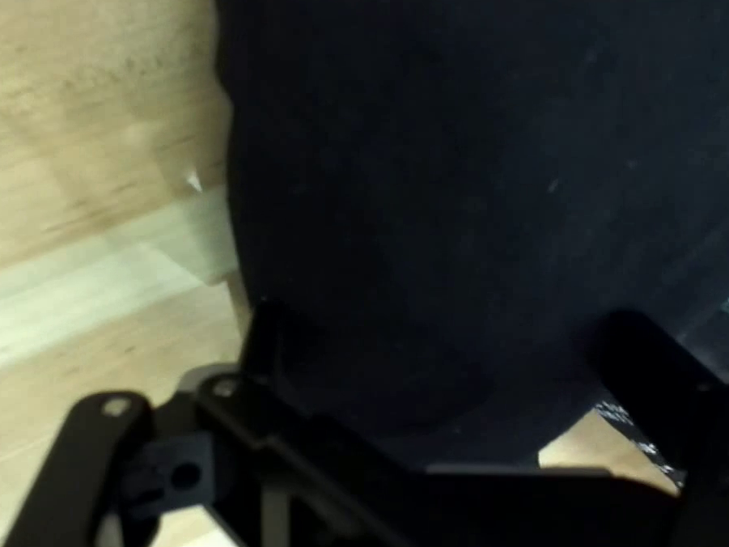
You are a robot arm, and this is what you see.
1. Depth estimate for the spot at (x=103, y=448), please. No need to be exact.
4 in
2. Which is closer to where the photo was taken from, the spot at (x=382, y=175) or the spot at (x=540, y=407)?
the spot at (x=382, y=175)
3. What's the z-distance of the spot at (x=126, y=408) from the camera? No need to be exact.
4 in
